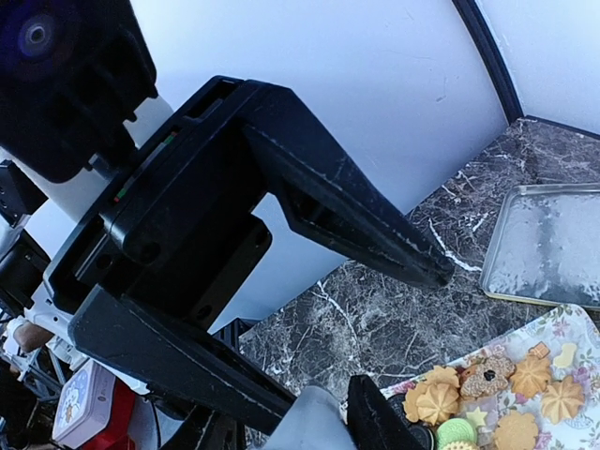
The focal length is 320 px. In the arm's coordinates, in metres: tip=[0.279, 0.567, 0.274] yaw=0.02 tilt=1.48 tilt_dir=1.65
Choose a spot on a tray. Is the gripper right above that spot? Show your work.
Tray: pixel (542, 258)
Spot straight below the gripper: (292, 388)
Offset right in the image ≈ 0.185 m
Offset up in the image ≈ 0.182 m
Image right, in the arm's axes = (cos(yaw), sin(yaw)) = (cos(0.02), sin(0.02)) = (1.000, 0.020)
Image up, in the arm's axes = (-sin(yaw), cos(yaw)) = (-0.020, 1.000)
Move = offset right * image right + offset up * image up = 0.185 * (1.000, 0.020) + 0.182 * (-0.020, 1.000) = (0.181, 0.186) m
Goal = tip + move = (0.279, 0.567) + (0.181, 0.186) = (0.460, 0.753) m
Length of the move = sqrt(0.181^2 + 0.186^2) = 0.260 m
Lined up (within 0.02 m)? 0.260 >= 0.02, so no
